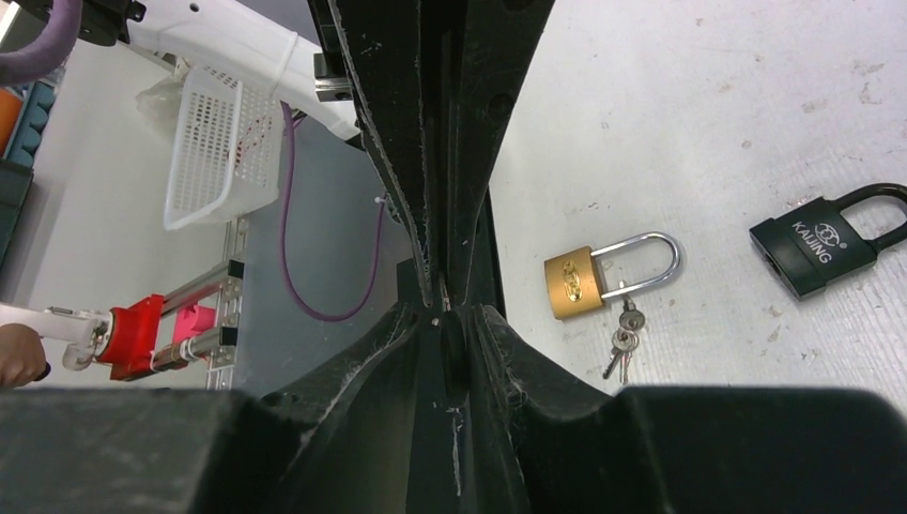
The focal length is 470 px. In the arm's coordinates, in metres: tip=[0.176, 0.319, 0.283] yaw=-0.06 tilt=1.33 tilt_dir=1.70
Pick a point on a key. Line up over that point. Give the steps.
Key: pixel (631, 320)
Where the gripper would land: (447, 315)
Offset right in the picture ≈ -0.019 m, ignoring height (the point only appears right of the landing spot because of the viewpoint)
Offset up in the picture ≈ 0.057 m
Picture right, in the arm's axes = (cos(yaw), sin(yaw)) = (cos(-0.06), sin(-0.06)) = (0.998, -0.060)
Picture up, in the arm's axes = (-sin(yaw), cos(yaw)) = (0.060, 0.998)
Move = offset right × picture right + offset up × picture up = -0.019 × (0.998, -0.060) + 0.057 × (0.060, 0.998) = (-0.016, 0.058) m
Goal = tip + move = (0.176, 0.319) + (-0.016, 0.058) = (0.160, 0.377) m
Length of the move = √((-0.016)² + 0.058²) = 0.060 m
Lined up to begin with (within 0.02 m)? 0.060 ≥ 0.02, so no
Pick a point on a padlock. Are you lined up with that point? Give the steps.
Padlock: pixel (814, 248)
Where the gripper would land: (447, 315)
Offset right in the picture ≈ 0.111 m
Offset up in the picture ≈ 0.079 m
Picture right, in the arm's axes = (cos(yaw), sin(yaw)) = (cos(-0.06), sin(-0.06)) = (0.998, -0.060)
Picture up, in the arm's axes = (-sin(yaw), cos(yaw)) = (0.060, 0.998)
Move = offset right × picture right + offset up × picture up = 0.111 × (0.998, -0.060) + 0.079 × (0.060, 0.998) = (0.116, 0.072) m
Goal = tip + move = (0.176, 0.319) + (0.116, 0.072) = (0.292, 0.391) m
Length of the move = √(0.116² + 0.072²) = 0.137 m
Lined up (within 0.02 m)? 0.137 ≥ 0.02, so no
